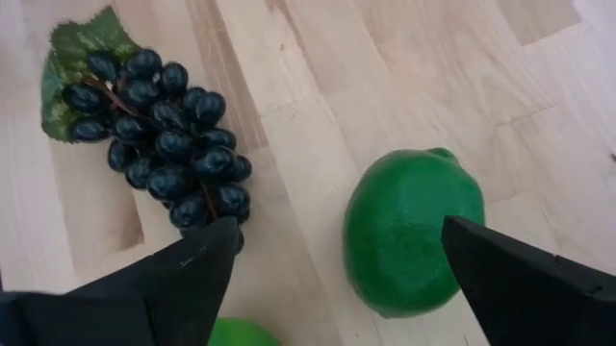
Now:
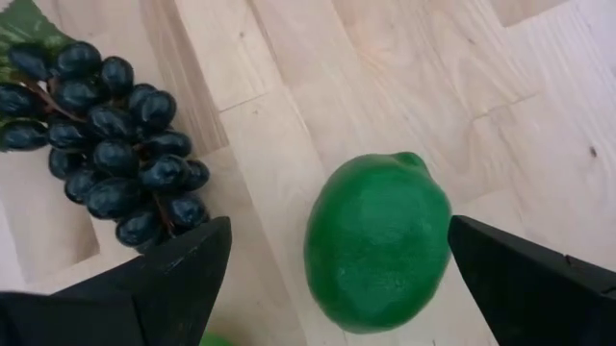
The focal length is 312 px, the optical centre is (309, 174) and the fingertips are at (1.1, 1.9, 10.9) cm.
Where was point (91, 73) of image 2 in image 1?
[154, 76]
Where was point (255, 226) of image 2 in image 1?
[291, 221]
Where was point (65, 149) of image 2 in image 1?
[126, 141]
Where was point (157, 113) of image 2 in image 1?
[209, 111]
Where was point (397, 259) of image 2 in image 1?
[434, 243]
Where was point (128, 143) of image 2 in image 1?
[185, 134]
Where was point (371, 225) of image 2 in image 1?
[410, 210]
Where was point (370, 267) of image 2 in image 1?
[409, 249]
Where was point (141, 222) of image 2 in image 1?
[193, 206]
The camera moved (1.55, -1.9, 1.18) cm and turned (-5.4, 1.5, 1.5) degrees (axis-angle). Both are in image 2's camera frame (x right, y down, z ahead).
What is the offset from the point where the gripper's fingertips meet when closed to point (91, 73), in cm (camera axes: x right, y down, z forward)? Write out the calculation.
Match in image 1: (154, 76)
Lens distortion: small
With the camera's turn undone = (154, 76) rotated by (5.4, -1.5, -1.5) degrees = (135, 45)
Parallax in x = 135 − 91 = 44 px
Pixels from centre = 135 − 309 = -174 px
Depth = (focal length × move right − pixels from centre × move ahead) ÷ parallax = (312 × 1.55 − (-174) × 1.18) ÷ 44 = (483.6 − (-205.32)) ÷ 44 = 688.92 ÷ 44 = 15.7 cm
Right of the camera ≈ -11.1 cm
Down from the camera ≈ -5.2 cm
Offset = (right, down, depth) − fingertips = (-11.1, -5.2, 15.7) − (1.1, 1.9, 10.9) = (-12.2, -7.1, 4.8) cm
Would closing now pinch that exact spot? no
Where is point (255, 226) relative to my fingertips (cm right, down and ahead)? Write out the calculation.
Match in image 1: (291, 221)
Lens distortion: small
With the camera's turn undone = (291, 221) rotated by (5.4, -1.5, -1.5) degrees = (284, 192)
Parallax in y = 192 − 226 = -34 px
Pixels from centre = 192 − 174 = 18 px
Depth = (focal length × move down − pixels from centre × move ahead) ÷ parallax = (312 × (-1.9) − 18 × 1.18) ÷ (-34) = (-592.8 − 21.24) ÷ (-34) = -614.04 ÷ (-34) = 18.1 cm
Right of the camera = (x − centre x) × depth ÷ focal length = (255 − 309) × 18.1 ÷ 312 = -3.1 cm
Down from the camera = (y − centre y) × depth ÷ focal length = (226 − 174) × 18.1 ÷ 312 = 3.0 cm
Offset = (right, down, depth) − fingertips = (-3.1, 3.0, 18.1) − (1.1, 1.9, 10.9) = (-4.2, 1.1, 7.2) cm
Would closing now pinch that exact spot? no
